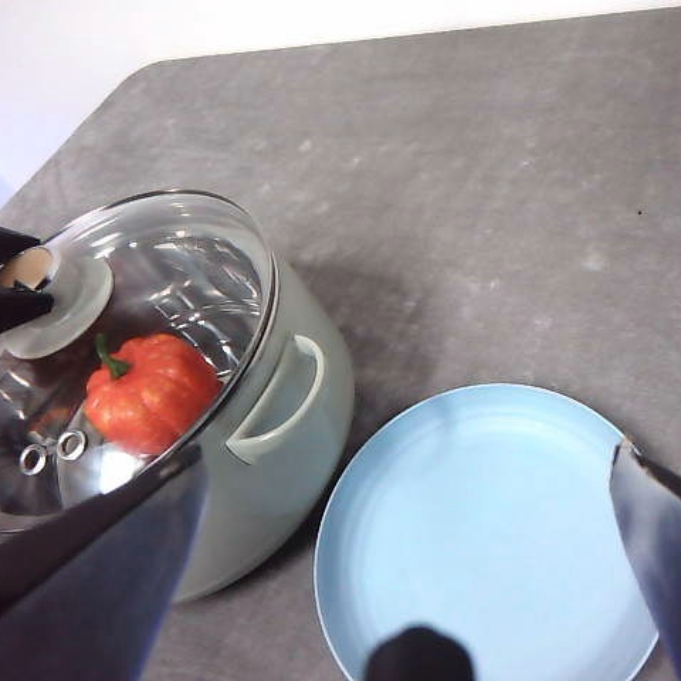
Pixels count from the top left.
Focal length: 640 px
Query: which way should the gripper go, right or left, to line up with the lid near (x=176, y=263)?
Result: Left
Query: Does the distance from the fingertips to the blue plate near (x=470, y=525), in a straight line, come to at most 100 mm? Yes or no?
Result: No
Query: On screen, is the lid near (x=176, y=263) positioned down or up compared with the blue plate near (x=470, y=525)?
Result: Up
